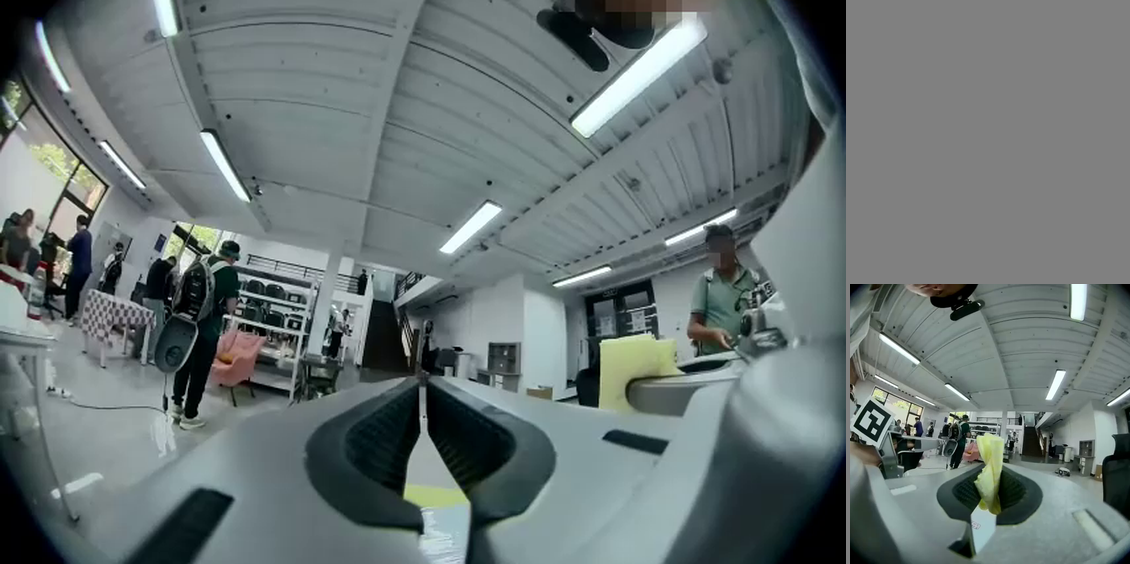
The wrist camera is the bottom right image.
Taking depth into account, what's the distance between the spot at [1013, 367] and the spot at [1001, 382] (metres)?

Looks like 0.653 m.

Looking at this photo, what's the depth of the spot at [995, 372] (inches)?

Approximately 80.0 in.

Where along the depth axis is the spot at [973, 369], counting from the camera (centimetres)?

Close to 203.2 cm.

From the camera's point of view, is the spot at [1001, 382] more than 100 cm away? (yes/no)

Yes.

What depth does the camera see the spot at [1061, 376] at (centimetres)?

121.4 cm.

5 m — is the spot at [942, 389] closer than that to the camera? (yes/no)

Yes.

